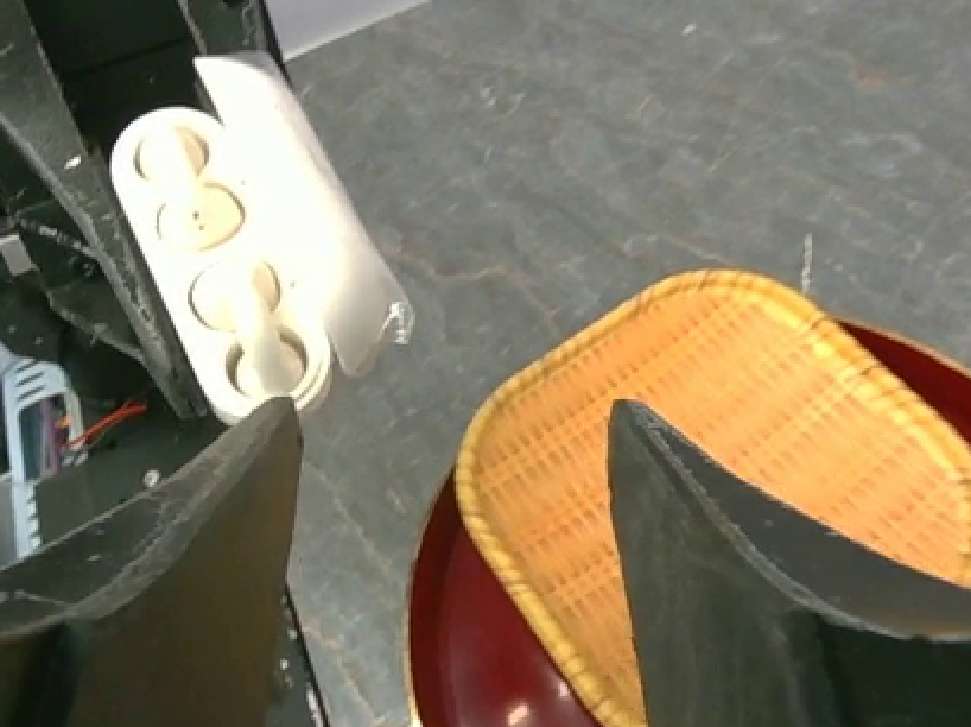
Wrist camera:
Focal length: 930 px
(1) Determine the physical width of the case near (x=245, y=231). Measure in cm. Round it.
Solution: 4 centimetres.
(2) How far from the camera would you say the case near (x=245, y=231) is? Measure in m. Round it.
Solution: 0.17 metres.
